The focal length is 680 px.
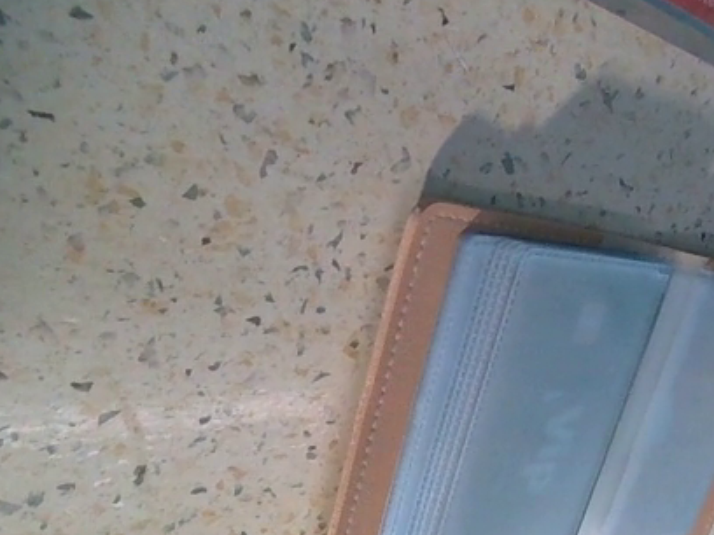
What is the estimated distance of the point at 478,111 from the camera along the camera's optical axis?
0.459 ft

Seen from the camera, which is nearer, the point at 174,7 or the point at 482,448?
the point at 174,7

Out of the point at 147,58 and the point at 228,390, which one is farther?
the point at 228,390

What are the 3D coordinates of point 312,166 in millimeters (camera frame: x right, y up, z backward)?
(-8, 18, -127)

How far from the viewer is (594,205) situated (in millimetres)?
165

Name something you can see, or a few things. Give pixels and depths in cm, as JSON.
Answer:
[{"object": "open card holder", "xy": [560, 408], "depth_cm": 16.2}]

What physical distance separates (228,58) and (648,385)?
0.456 ft

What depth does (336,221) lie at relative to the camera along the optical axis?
13.3cm

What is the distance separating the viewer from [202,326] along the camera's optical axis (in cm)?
12.6

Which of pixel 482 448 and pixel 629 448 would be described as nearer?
pixel 482 448

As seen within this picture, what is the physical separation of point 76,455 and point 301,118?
7.1 cm

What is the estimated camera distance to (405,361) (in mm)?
143

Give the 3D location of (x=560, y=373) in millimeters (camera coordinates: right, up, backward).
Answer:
(49, -25, -158)

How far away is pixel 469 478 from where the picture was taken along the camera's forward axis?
6.12 inches

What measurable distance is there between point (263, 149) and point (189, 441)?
0.057m

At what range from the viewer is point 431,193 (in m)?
0.141

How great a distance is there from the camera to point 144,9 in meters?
0.107

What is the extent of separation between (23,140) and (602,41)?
116 millimetres
